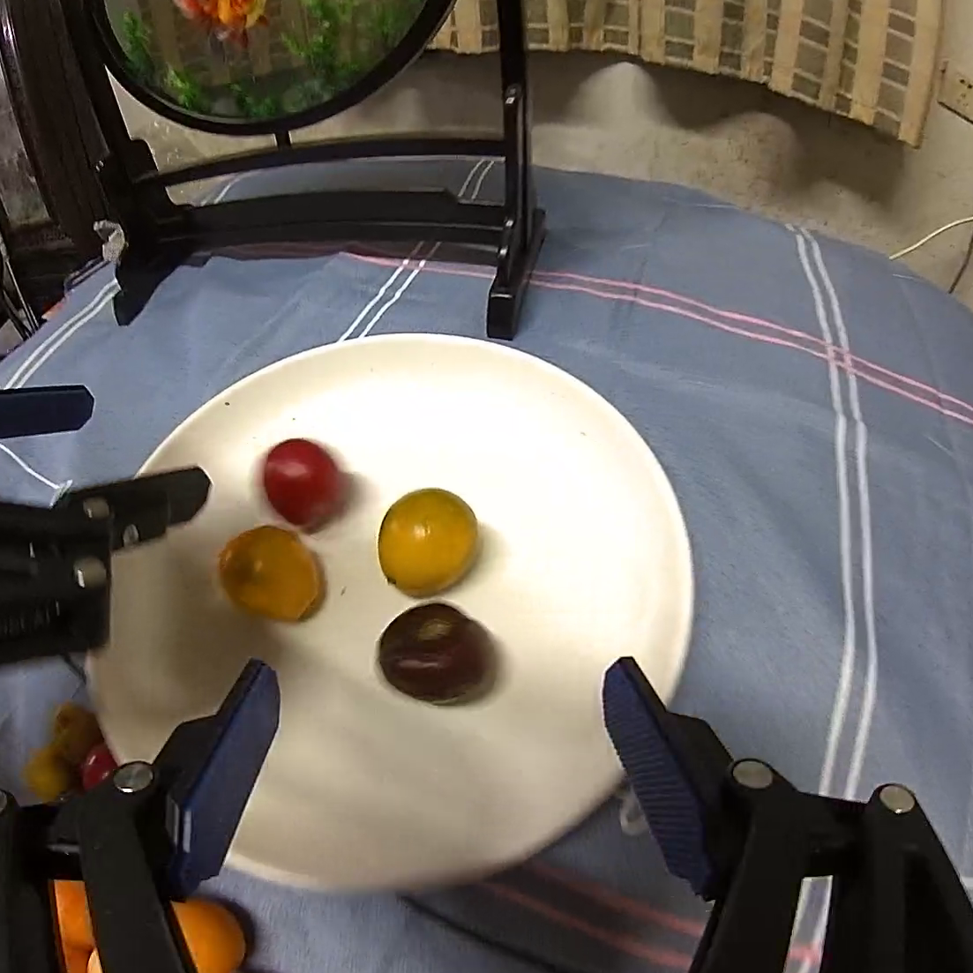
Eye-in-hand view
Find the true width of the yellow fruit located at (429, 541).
0.042 m.
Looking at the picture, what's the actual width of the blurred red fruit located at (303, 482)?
0.034 m.
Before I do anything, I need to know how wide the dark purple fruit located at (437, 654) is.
0.043 m.
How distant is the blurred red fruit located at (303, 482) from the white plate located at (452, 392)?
0.095 m.
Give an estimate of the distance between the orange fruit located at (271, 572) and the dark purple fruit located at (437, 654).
0.072 m.
